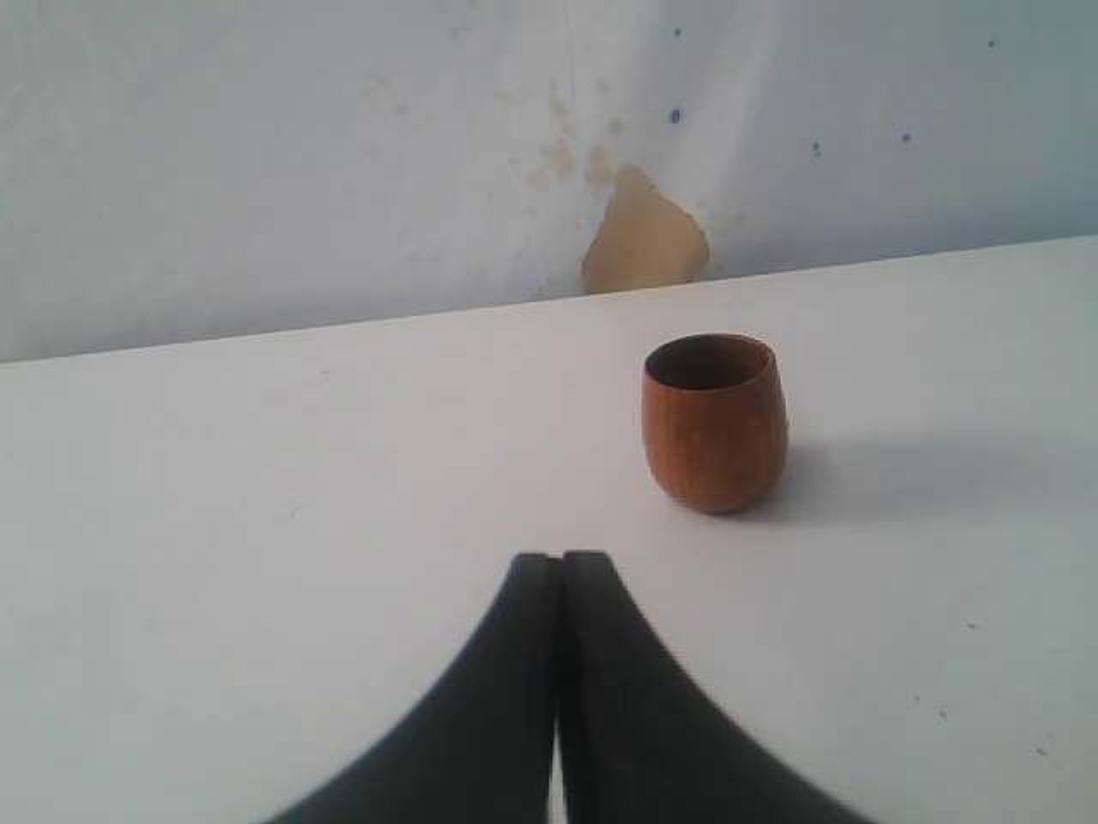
To grasp the wooden cup, the gripper must open about 7.1 cm.
Between the wooden cup and the white table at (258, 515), the one that comes first in depth is the wooden cup.
The direct distance between the white table and the wooden cup at (717, 423) works out to 28.3 cm.
